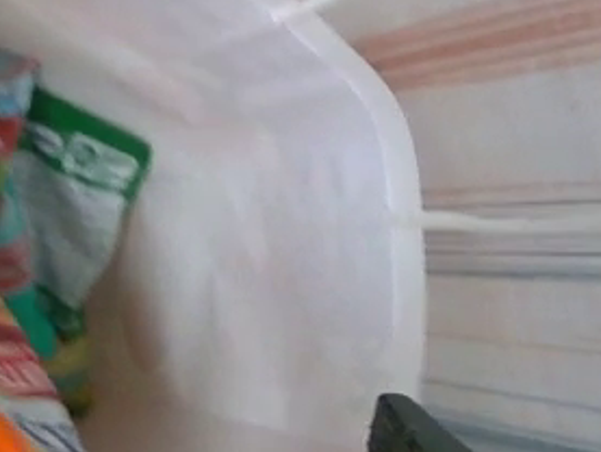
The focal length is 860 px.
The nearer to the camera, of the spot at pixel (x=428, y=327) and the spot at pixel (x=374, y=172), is the spot at pixel (x=374, y=172).
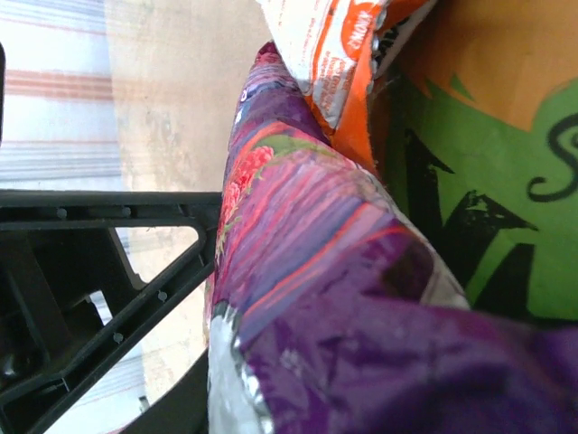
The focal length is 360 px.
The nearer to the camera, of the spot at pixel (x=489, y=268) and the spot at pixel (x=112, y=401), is the spot at pixel (x=489, y=268).
